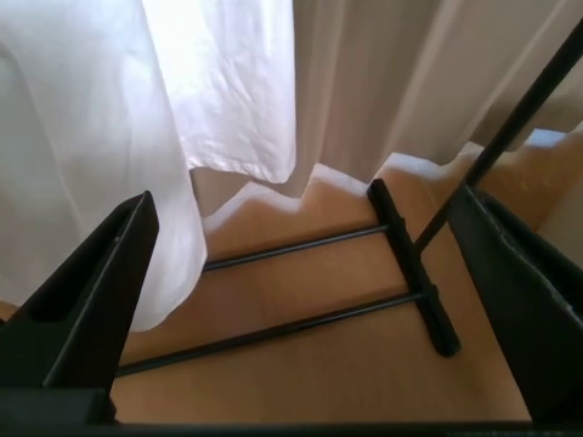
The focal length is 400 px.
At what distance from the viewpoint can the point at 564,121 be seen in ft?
3.339

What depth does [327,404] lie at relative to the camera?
71.3cm

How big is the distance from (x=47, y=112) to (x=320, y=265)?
0.700m

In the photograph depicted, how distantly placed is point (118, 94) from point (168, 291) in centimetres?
23.2

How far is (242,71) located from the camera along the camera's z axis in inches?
15.42

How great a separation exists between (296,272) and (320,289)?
0.196ft

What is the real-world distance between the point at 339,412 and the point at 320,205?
440 millimetres

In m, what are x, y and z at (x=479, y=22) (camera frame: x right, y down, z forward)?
(0.312, -0.327, 0.671)

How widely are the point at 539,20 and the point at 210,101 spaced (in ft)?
1.838

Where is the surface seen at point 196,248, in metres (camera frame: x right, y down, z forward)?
(-0.107, 0.034, 0.444)

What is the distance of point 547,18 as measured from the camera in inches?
25.33

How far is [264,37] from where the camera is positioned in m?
0.357

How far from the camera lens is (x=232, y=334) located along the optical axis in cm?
76.7

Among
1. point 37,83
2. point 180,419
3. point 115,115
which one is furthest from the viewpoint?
point 180,419

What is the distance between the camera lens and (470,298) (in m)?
0.831

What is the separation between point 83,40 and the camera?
0.187 meters

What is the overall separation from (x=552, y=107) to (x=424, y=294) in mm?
521

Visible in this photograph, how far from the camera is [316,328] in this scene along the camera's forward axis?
781 mm

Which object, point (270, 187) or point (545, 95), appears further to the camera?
point (270, 187)

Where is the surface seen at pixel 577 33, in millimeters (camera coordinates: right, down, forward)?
(272, -177, 387)

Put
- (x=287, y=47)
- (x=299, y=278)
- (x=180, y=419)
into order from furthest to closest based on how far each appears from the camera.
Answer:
(x=299, y=278)
(x=180, y=419)
(x=287, y=47)

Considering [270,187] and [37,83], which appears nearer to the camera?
[37,83]
